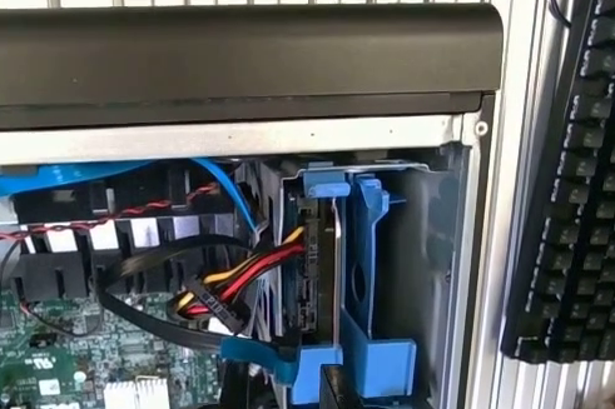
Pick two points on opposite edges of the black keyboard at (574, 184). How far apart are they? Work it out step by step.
Real size ≈ 26.4 cm
Edges: (574, 0), (574, 362)
Apparent size = 362 - 0 = 362 px
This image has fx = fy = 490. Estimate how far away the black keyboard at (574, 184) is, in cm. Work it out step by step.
Depth = focal length · real size / apparent size = 490 · 26.4 / 362 = 35.7 cm
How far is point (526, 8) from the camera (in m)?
0.334
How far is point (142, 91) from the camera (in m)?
0.159
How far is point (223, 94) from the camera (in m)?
0.162
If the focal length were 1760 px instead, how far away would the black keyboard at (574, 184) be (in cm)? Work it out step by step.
Depth = focal length · real size / apparent size = 1760 · 26.4 / 362 = 128.4 cm
